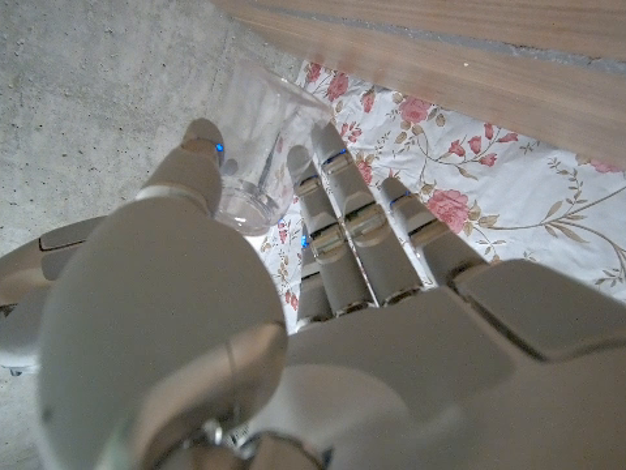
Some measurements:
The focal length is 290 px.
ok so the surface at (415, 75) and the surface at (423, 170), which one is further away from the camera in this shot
surface at (423, 170)
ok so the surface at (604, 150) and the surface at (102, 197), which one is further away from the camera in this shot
surface at (102, 197)
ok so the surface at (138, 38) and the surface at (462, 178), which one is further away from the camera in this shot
surface at (138, 38)
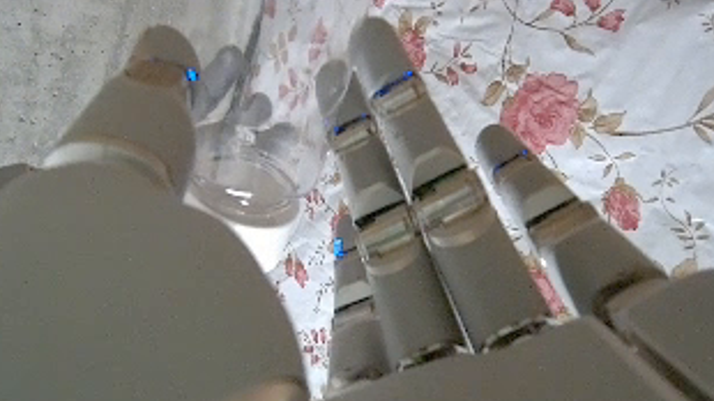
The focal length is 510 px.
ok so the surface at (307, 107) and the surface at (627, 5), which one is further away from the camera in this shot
surface at (627, 5)
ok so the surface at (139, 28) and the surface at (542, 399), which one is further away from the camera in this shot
surface at (139, 28)
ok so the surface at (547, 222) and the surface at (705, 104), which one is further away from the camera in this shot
surface at (705, 104)
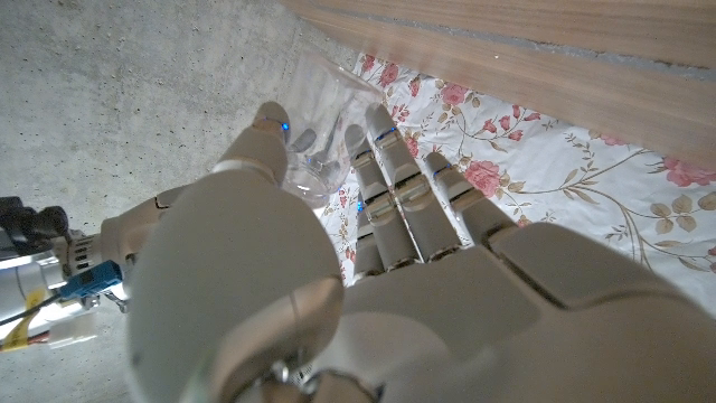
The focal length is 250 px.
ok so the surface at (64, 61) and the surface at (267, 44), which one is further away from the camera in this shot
surface at (267, 44)
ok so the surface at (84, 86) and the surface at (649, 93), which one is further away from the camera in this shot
surface at (84, 86)
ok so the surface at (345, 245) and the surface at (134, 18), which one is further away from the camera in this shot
surface at (345, 245)
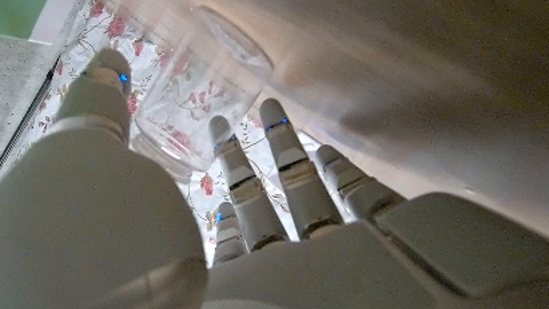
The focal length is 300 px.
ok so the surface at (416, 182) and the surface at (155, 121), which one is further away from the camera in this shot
surface at (416, 182)
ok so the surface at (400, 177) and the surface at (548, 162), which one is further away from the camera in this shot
surface at (400, 177)
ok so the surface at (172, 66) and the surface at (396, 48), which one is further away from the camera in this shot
surface at (172, 66)
